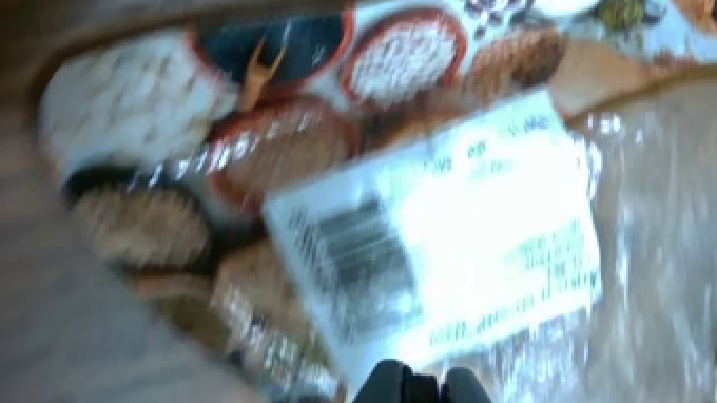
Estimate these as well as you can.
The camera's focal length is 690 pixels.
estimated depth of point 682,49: 120 mm
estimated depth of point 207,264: 120 mm
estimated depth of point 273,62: 115 mm
